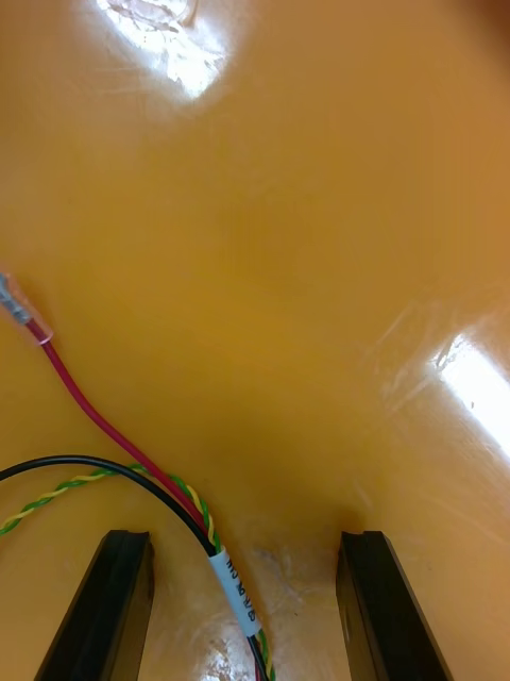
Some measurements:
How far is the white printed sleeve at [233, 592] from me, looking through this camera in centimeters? 10.0
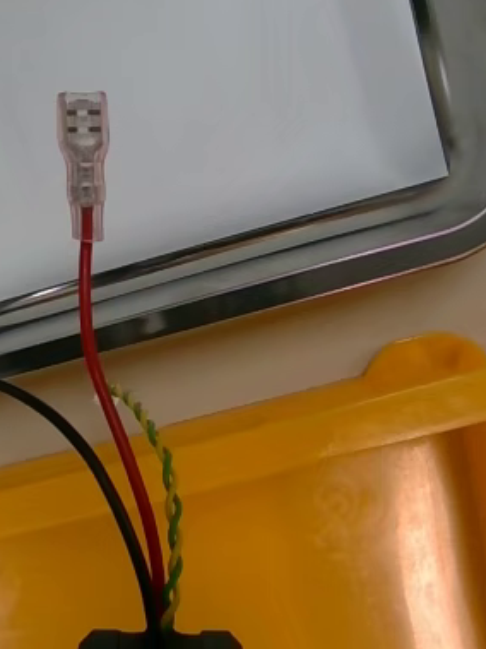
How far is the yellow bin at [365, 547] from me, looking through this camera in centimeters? 28.5
